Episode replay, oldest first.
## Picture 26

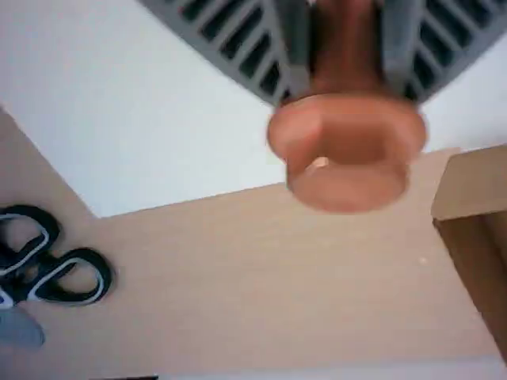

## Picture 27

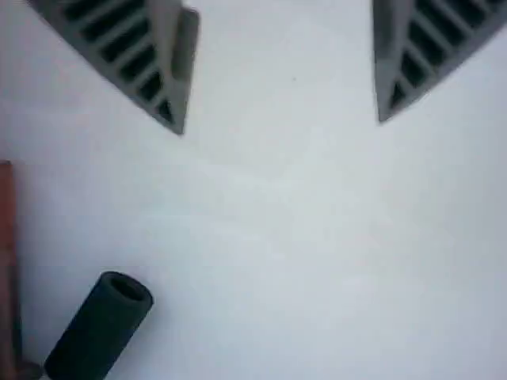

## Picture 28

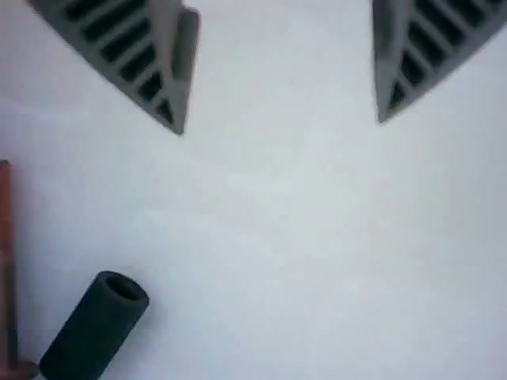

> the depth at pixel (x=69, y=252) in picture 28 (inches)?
8.5in
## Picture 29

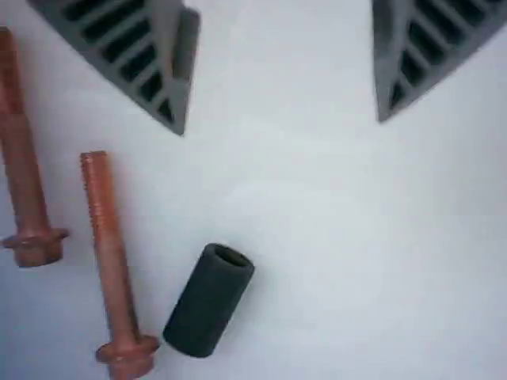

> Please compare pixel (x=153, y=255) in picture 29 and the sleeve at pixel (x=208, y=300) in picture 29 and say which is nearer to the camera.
the sleeve at pixel (x=208, y=300) in picture 29
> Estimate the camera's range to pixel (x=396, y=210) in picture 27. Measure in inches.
9.2in
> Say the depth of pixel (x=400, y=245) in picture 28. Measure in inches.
9.1in
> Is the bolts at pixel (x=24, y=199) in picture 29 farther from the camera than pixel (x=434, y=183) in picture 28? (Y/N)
N
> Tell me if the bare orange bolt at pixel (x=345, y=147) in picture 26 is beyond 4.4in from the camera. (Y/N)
N
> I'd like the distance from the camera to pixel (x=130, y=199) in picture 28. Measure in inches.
8.7in
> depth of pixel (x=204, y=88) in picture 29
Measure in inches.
9.7in
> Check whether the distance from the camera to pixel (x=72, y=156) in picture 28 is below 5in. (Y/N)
N
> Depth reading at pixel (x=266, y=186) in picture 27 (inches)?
9.0in
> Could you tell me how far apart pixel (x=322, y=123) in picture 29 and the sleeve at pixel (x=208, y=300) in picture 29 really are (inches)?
5.6in
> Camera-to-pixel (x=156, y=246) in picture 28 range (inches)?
8.6in
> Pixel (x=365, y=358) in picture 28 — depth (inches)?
8.7in
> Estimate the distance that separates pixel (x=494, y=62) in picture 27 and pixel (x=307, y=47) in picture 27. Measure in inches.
5.2in
